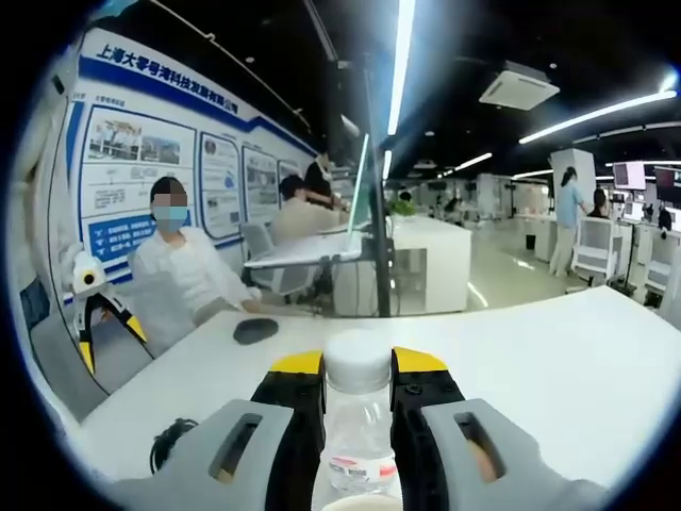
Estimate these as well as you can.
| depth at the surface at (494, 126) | 3.33 m |
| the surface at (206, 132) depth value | 1.74 m |
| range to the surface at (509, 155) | 3.95 m |
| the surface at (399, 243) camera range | 1.81 m |
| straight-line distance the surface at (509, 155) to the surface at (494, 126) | 1.05 m |
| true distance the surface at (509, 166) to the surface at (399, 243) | 4.27 m |
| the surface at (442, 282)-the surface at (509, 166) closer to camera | the surface at (442, 282) |
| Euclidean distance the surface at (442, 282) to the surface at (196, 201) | 2.33 m |
